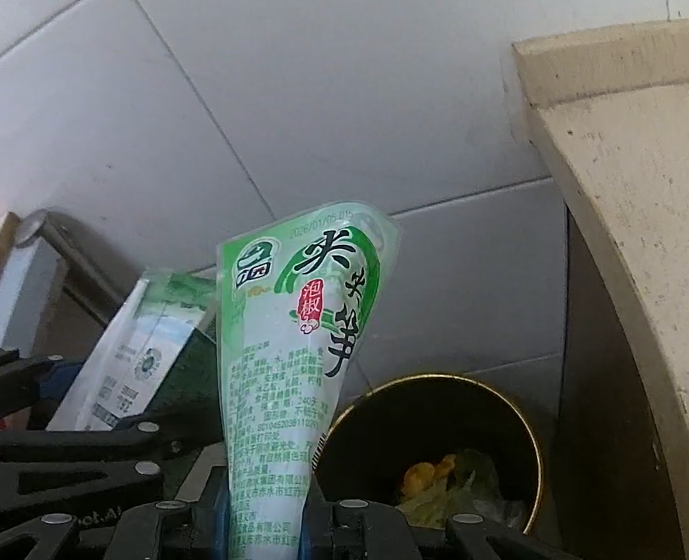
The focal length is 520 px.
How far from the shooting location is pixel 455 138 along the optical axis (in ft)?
1.104

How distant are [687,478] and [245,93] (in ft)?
0.989

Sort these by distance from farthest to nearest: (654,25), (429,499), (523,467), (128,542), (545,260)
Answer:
(429,499) → (523,467) → (545,260) → (654,25) → (128,542)

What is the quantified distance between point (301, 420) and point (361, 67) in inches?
9.61

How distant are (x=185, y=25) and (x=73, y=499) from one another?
250 millimetres

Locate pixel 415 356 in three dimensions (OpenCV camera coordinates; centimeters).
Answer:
(7.2, 7.5, 52.6)

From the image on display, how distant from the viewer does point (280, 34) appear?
10.77 inches

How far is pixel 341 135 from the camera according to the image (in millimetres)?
330

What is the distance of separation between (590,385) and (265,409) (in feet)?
1.319

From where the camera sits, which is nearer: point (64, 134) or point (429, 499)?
point (64, 134)

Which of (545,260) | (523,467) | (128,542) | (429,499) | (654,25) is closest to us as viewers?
(128,542)

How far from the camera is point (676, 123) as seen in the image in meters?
0.265

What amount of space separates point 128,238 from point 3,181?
10.8 centimetres

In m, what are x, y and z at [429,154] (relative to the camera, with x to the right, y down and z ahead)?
(0.058, -0.085, 0.346)

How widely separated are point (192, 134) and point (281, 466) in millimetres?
265

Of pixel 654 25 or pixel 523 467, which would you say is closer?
pixel 654 25

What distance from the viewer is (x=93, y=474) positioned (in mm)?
121

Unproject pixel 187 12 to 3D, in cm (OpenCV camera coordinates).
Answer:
(-7.9, -15.1, 25.5)

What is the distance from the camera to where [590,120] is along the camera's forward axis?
0.287m

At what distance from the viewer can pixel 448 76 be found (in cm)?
30.2

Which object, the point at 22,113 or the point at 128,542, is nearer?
the point at 128,542

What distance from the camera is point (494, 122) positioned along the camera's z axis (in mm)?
328

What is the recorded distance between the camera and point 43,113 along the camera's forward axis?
0.936 feet
